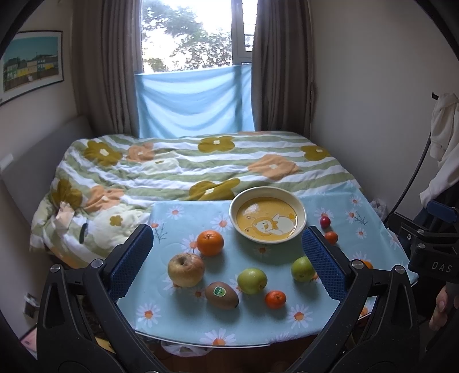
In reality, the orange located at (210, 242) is 60 mm wide.
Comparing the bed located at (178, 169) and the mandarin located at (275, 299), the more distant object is the bed.
